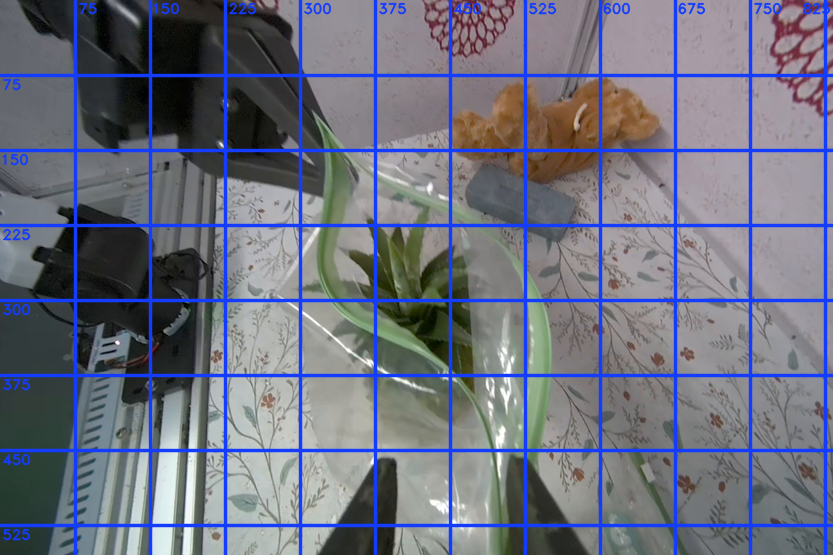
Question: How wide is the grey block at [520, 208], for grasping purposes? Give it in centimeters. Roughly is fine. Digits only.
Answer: 7

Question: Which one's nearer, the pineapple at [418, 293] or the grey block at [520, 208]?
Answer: pineapple

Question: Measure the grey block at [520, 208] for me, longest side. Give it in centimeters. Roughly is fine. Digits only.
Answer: 16

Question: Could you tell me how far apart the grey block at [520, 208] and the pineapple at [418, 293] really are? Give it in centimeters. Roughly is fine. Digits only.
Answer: 34

